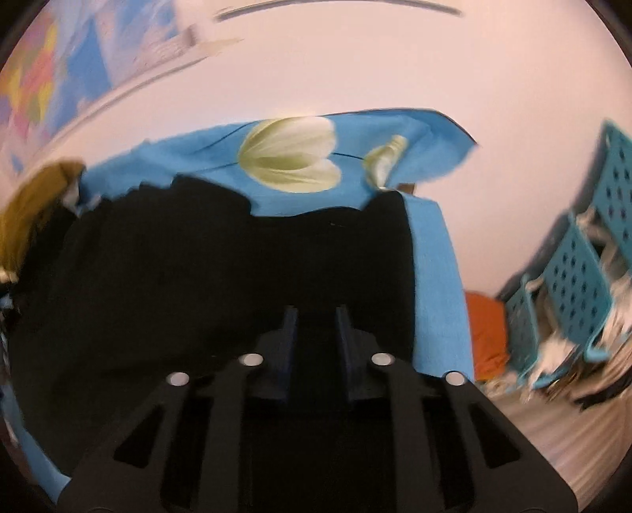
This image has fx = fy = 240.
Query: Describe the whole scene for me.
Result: A large black cloth lies over a blue cloth printed with pale flowers, with dark gripper fingers reaching in from the bottom. Blue perforated baskets holding pale items stand on the right, next to something orange. A mustard-coloured item is on the left, and part of a colourful picture shows in the upper left against a pale background.
Query: I need to know: is the spot at (522, 266) nearer the camera than the spot at (431, 390) is?
Result: no
Query: Distance of the spot at (283, 83) from the lens? Reply in plain English.
Result: From where the picture was taken, the spot at (283, 83) is about 0.211 m away.
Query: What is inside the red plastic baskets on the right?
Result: The baskets are blue, with pale fabric-like items in them.
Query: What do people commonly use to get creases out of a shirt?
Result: An iron or a steamer.
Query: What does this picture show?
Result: It shows a gripper's dark fingers in front of a black cloth on top of a flower-printed blue one, with baskets off to the side.
Query: So how far away from us is the orange cloth at pixel (487, 332) in this picture? Reply in plain English.
Result: The distance between the lens and the orange cloth at pixel (487, 332) is 0.464 m.
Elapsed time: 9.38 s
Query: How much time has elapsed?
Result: The elapsed time is 9.38 s.
Query: Looking at this photo, what's the depth of the spot at (397, 187)? Reply in plain English.
Result: Relative to the camera, the spot at (397, 187) sits at a depth of 0.227 m.
